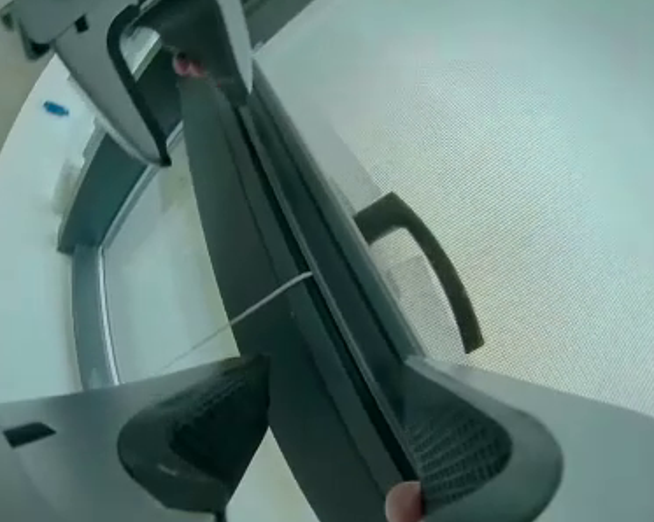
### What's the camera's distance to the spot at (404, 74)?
218 millimeters.

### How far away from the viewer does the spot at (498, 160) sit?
175 millimeters.

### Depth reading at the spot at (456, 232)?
189 millimeters.

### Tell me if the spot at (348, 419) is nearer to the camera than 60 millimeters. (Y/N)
N.

